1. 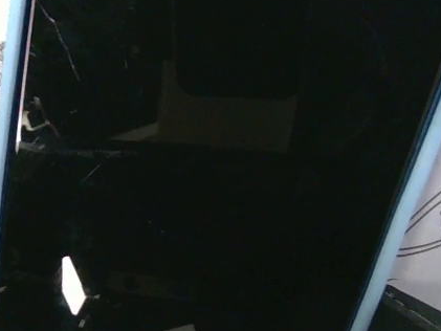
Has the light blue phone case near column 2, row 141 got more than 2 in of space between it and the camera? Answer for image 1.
yes

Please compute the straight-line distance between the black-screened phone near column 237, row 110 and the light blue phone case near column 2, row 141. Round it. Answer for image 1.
My estimate is 2 in.

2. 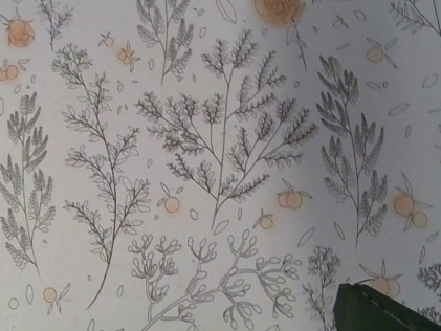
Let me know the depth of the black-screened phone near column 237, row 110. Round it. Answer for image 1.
3 in or so.

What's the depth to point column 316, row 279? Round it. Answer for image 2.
The depth is 10 in.

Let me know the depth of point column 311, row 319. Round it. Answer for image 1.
Roughly 4 in from the viewpoint.

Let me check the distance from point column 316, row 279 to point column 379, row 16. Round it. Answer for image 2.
Looks like 6 in.

